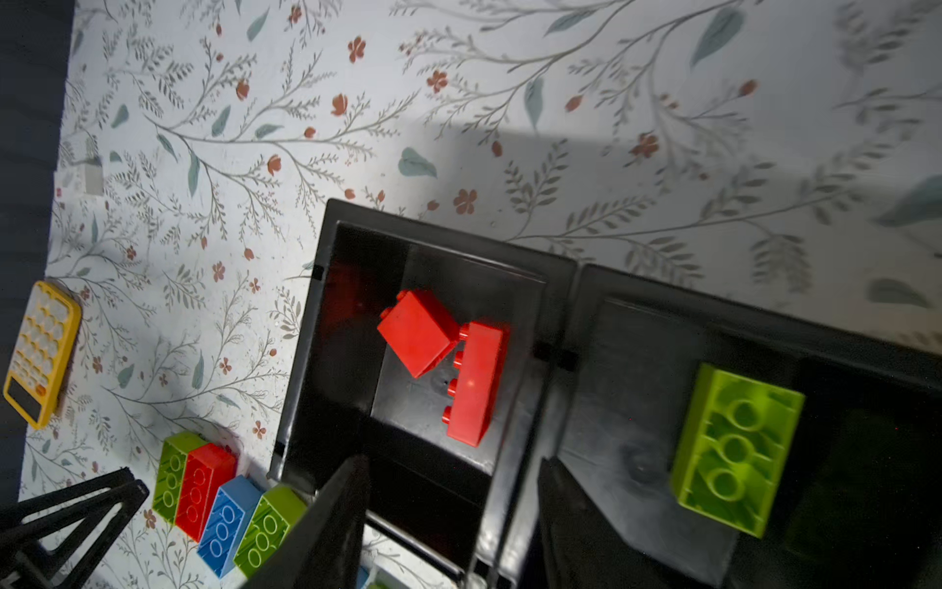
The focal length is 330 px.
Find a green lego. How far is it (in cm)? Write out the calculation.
Location: (733, 449)
Edge pixels: (711, 519), (753, 379)
Size in pixels = √((753 - 711)² + (519 - 379)²) = 146 px
Physical size ≈ 6.4 cm
Distance = focal length · physical size / size in pixels = 330 · 6.4 / 146 = 14.5 cm
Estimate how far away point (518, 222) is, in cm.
21.0
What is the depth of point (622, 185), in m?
0.19
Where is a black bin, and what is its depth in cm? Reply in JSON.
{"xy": [332, 306], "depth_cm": 17.2}
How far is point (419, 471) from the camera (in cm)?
22.6
